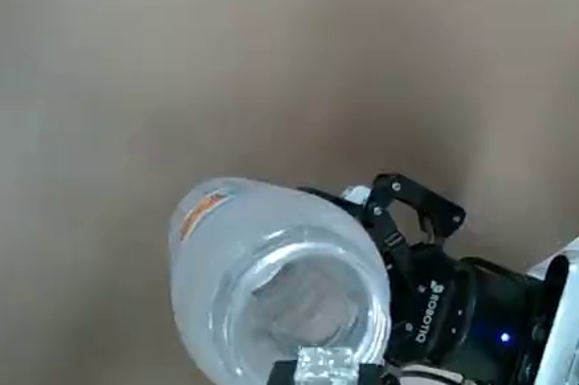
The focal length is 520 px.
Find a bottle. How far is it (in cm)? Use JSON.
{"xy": [278, 302], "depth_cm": 18.5}
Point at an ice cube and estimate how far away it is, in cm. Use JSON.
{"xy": [323, 377], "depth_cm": 14.9}
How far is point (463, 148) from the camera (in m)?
0.46
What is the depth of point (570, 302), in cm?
27.0
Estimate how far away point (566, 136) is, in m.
0.50
